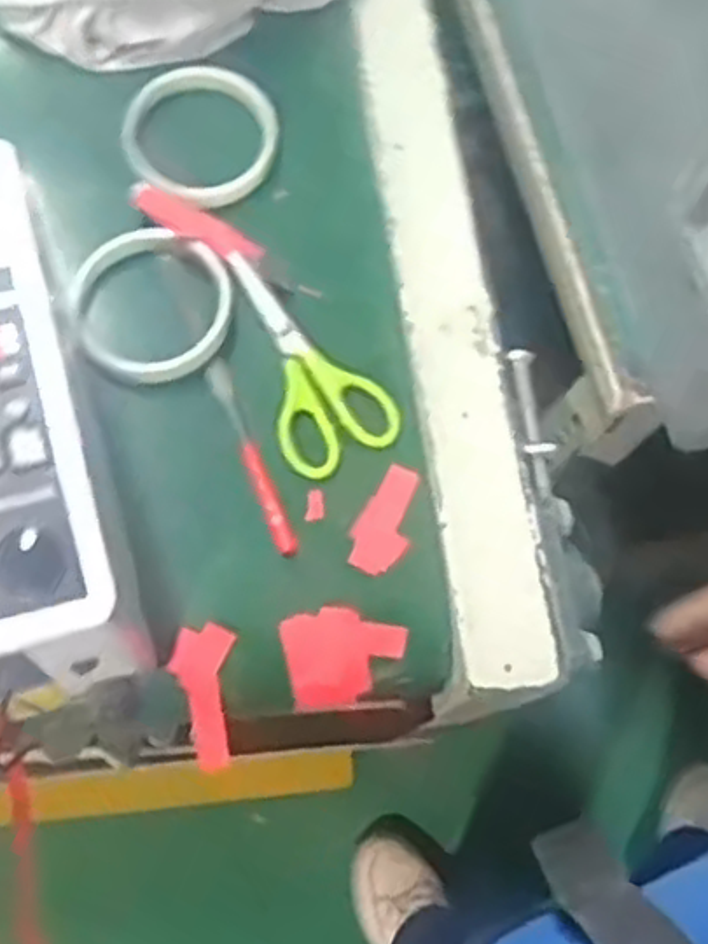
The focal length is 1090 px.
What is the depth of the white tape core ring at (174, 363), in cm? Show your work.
Edges: (68, 303), (234, 303)
Real size across the line of sight ≈ 8.7 cm
Apparent size = 234 - 68 = 166 px
Distance from the camera = focal length · real size / apparent size = 1090 · 8.7 / 166 = 57.1 cm
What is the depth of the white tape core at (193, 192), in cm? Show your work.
Edges: (120, 136), (281, 136)
Real size across the line of sight ≈ 9.0 cm
Apparent size = 281 - 120 = 161 px
Distance from the camera = focal length · real size / apparent size = 1090 · 9.0 / 161 = 60.9 cm
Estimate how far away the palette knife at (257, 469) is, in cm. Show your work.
Edges: (212, 362), (292, 556)
Real size across the line of sight ≈ 10.6 cm
Apparent size = √((292 - 212)² + (556 - 362)²) = 210 px
Distance from the camera = focal length · real size / apparent size = 1090 · 10.6 / 210 = 55.0 cm
